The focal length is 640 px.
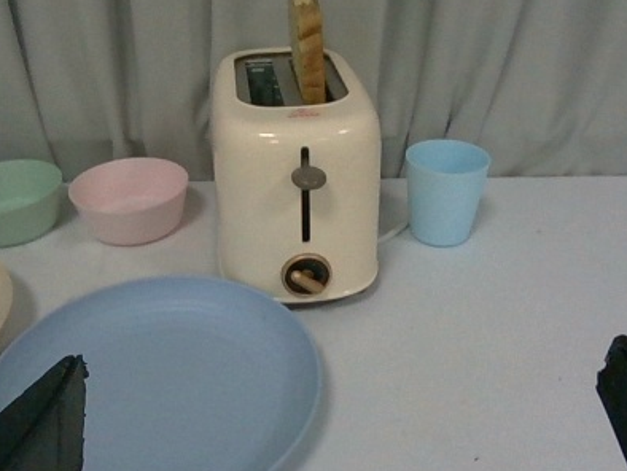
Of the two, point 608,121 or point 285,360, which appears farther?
point 608,121

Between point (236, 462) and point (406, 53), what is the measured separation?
426mm

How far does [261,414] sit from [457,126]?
0.39 metres

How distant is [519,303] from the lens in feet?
1.78

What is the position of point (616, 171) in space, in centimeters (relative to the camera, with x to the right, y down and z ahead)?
(34.0, -7.3, 73.5)

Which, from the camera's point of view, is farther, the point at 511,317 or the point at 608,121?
the point at 608,121

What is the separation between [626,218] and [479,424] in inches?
13.38

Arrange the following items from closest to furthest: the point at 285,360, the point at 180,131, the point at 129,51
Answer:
1. the point at 285,360
2. the point at 129,51
3. the point at 180,131

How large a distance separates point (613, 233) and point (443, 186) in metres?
0.20

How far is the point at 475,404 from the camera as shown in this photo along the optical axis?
44.5cm

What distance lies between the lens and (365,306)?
1.749 ft

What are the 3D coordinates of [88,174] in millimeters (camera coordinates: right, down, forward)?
(-234, -64, 642)

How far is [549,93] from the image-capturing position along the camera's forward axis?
26.05 inches

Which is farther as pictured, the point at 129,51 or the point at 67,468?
the point at 129,51

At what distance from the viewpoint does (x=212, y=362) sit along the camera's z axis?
46.7cm

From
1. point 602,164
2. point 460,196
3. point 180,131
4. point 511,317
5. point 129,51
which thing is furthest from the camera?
point 602,164

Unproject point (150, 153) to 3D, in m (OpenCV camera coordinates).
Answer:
(-0.179, -0.090, 0.681)

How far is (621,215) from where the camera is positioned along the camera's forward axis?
2.193ft

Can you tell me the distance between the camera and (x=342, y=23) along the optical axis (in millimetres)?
597

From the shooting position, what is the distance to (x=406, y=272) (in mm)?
576

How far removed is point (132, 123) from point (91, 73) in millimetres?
66

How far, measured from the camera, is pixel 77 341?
472mm

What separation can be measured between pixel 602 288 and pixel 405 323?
0.600ft
